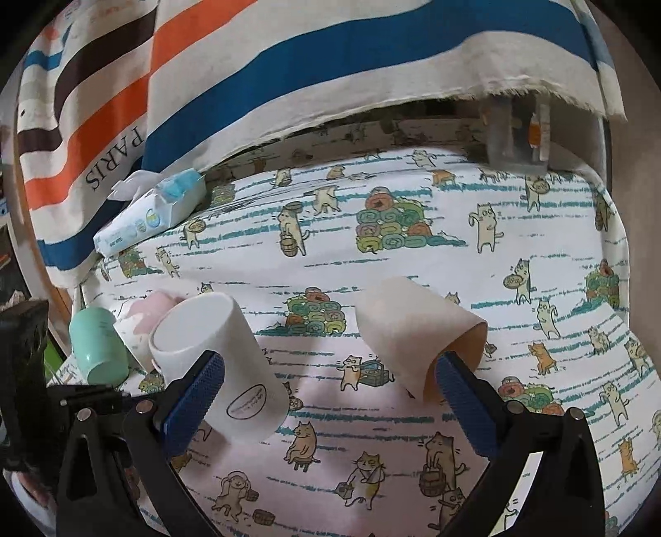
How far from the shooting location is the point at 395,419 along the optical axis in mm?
175

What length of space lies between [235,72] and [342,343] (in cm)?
35.0

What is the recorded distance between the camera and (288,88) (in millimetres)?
216

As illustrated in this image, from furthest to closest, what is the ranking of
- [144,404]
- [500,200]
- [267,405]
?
[500,200], [267,405], [144,404]

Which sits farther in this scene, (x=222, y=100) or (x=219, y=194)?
(x=219, y=194)

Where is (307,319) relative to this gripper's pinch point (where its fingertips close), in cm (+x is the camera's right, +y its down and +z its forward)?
(-2.9, 1.2, 17.2)

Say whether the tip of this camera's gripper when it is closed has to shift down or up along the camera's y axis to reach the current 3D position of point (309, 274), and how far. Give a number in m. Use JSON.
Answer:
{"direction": "up", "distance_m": 0.041}

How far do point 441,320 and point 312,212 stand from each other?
0.511 ft

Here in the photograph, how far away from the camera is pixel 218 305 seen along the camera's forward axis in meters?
0.169

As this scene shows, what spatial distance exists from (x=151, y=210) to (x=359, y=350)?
0.309 meters

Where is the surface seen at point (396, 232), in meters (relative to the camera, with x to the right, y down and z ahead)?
(0.064, -0.045, 0.238)

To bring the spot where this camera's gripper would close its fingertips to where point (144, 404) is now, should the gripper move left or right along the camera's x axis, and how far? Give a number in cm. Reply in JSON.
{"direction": "left", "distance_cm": 6.5}

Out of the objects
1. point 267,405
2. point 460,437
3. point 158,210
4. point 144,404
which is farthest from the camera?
point 158,210

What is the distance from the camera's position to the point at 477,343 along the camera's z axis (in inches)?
6.76

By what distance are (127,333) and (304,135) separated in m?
0.368

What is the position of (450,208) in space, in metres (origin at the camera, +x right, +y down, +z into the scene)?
(0.115, -0.067, 0.218)

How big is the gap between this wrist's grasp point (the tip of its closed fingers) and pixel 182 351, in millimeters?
92

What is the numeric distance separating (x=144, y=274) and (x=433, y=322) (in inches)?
16.07

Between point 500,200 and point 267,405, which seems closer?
point 267,405

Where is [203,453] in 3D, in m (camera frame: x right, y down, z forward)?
(-0.114, 0.157, 0.165)

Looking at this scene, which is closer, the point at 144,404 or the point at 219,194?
the point at 144,404

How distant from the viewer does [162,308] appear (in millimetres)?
271

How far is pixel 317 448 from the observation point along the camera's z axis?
0.544 ft

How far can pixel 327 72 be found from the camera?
0.655 ft

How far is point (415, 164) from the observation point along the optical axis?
269 millimetres

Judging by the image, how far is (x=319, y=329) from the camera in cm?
29.3

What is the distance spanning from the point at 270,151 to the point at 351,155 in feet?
0.453
